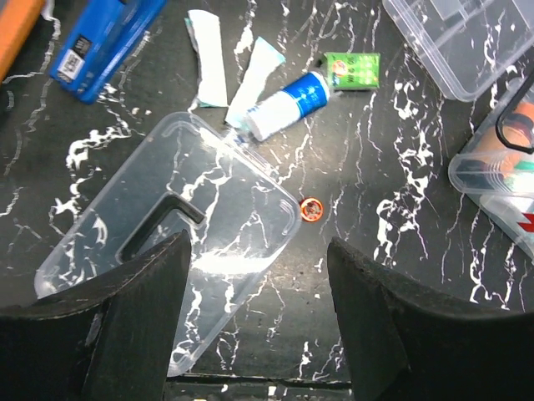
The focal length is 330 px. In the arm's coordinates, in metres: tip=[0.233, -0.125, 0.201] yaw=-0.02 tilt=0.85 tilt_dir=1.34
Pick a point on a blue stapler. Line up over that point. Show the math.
Blue stapler: at (110, 27)
Spot straight below the gripper: (219, 213)
Offset right in the picture ≈ -0.090 m
Offset up in the picture ≈ 0.154 m
Picture right, in the arm's axes = (cos(yaw), sin(yaw)) = (cos(-0.02), sin(-0.02)) = (1.000, -0.020)
Picture up, in the arm's axes = (-sin(yaw), cos(yaw)) = (0.020, 1.000)
Move = offset right × picture right + offset up × picture up = -0.090 × (1.000, -0.020) + 0.154 × (0.020, 1.000) = (-0.087, 0.156) m
Goal = tip + move = (0.233, -0.125) + (-0.087, 0.156) = (0.146, 0.031) m
Length of the move = √((-0.087)² + 0.156²) = 0.179 m
Lined up before moving (within 0.02 m)? 0.179 ≥ 0.02, so no
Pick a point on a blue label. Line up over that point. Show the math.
Blue label: at (309, 92)
Spot straight below the gripper: (219, 213)
Offset right in the picture ≈ 0.081 m
Offset up in the picture ≈ 0.114 m
Picture right, in the arm's axes = (cos(yaw), sin(yaw)) = (cos(-0.02), sin(-0.02)) = (1.000, -0.020)
Picture up, in the arm's axes = (-sin(yaw), cos(yaw)) = (0.020, 1.000)
Move = offset right × picture right + offset up × picture up = 0.081 × (1.000, -0.020) + 0.114 × (0.020, 1.000) = (0.083, 0.112) m
Goal = tip + move = (0.233, -0.125) + (0.083, 0.112) = (0.316, -0.013) m
Length of the move = √(0.083² + 0.112²) = 0.139 m
Lined up before moving (within 0.02 m)? 0.139 ≥ 0.02, so no
